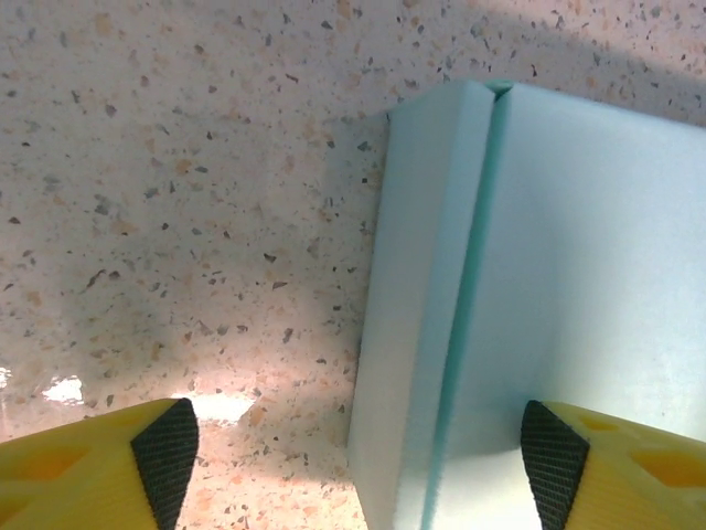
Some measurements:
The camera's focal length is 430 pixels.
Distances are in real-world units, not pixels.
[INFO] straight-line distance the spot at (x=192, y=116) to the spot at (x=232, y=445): 8.6cm
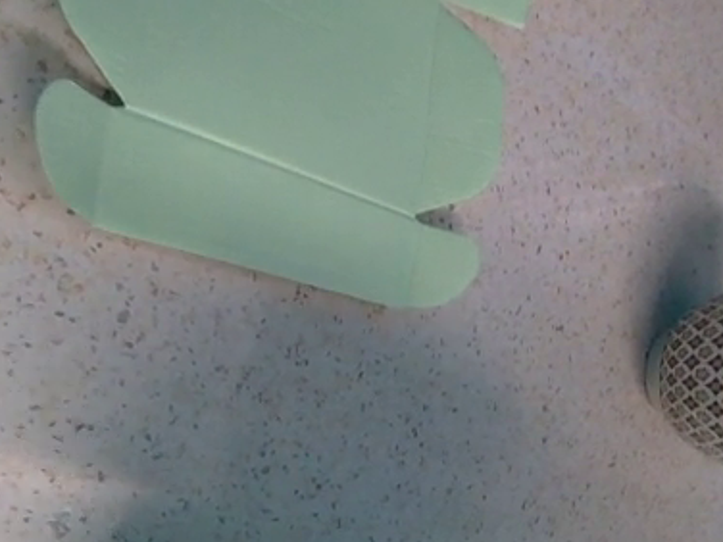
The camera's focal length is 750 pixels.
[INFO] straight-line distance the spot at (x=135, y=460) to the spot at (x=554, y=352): 25.0cm
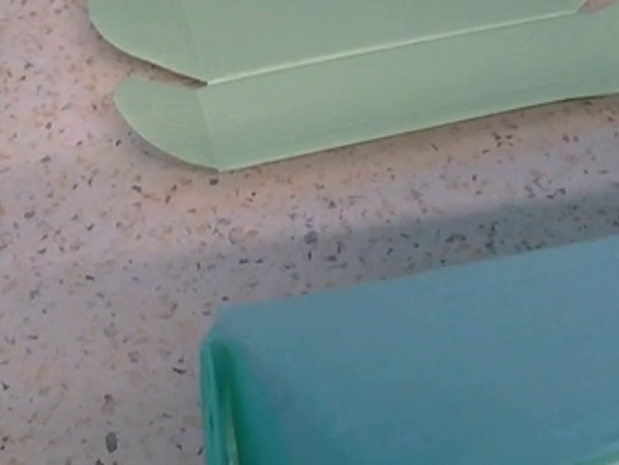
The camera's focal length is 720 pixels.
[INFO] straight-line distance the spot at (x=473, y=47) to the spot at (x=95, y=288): 15.6cm
